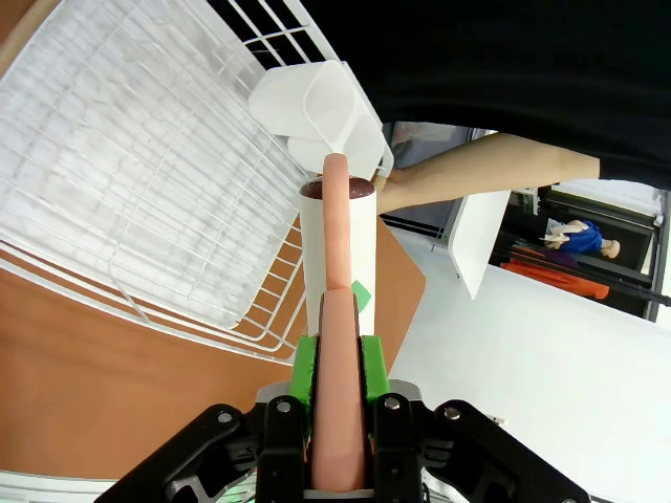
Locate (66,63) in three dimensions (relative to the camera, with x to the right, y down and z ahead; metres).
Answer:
(-0.249, -0.180, 0.256)

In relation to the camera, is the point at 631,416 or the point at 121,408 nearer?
the point at 121,408

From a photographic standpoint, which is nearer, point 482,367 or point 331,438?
point 331,438

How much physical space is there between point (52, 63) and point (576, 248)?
3.65 m

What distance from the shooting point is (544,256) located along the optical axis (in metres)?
2.83

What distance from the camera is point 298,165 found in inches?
21.56

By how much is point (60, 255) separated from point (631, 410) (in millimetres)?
1845

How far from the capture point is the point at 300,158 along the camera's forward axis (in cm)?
48.1

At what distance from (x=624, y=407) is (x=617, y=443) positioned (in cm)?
16.0

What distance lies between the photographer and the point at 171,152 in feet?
1.25

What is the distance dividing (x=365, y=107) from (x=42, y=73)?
1.115 feet

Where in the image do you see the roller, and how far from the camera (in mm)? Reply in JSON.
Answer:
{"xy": [338, 246], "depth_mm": 149}

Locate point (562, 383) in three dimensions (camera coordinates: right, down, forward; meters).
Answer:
(0.953, 0.527, 1.336)

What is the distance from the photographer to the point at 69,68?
0.857 feet

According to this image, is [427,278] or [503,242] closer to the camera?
[427,278]

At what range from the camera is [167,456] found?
0.258 feet

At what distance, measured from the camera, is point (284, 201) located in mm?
547

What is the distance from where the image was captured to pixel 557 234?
9.670 feet
